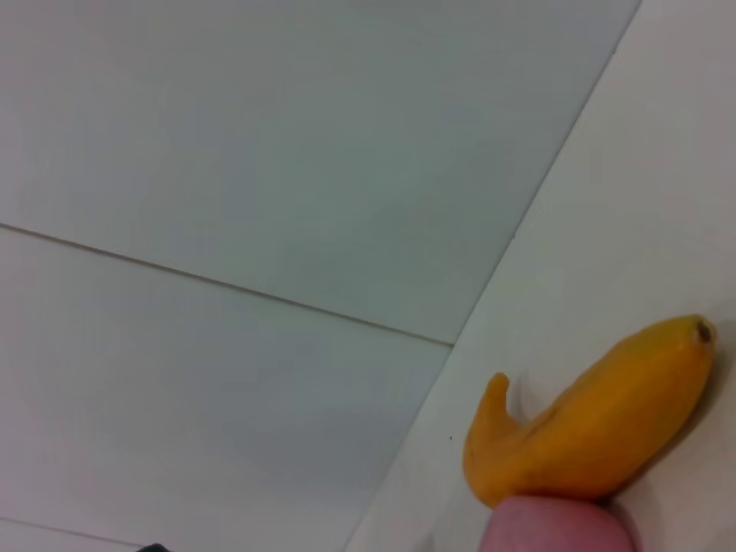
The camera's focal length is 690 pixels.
**Using depth, how far is the peach near 559,527 from the banana near 598,414? Report lengths in millimeters. Format: JSON**
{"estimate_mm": 46}

**How far is point 453,322 from where the picture was taken? Report lengths in millimeters. Format: JSON**
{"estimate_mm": 545}

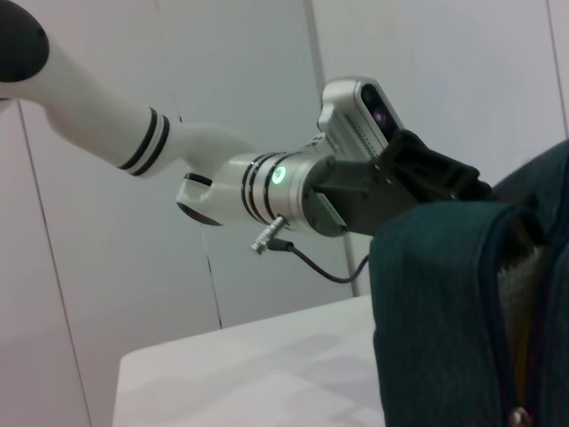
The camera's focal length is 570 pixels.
**Using depth, how far is point 85,11 from point 430,31? Report lengths in millimeters. Format: JSON**
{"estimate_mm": 880}

**How far is point 213,137 from where the picture was taken? Report lengths in millimeters. Format: JSON**
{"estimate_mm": 482}

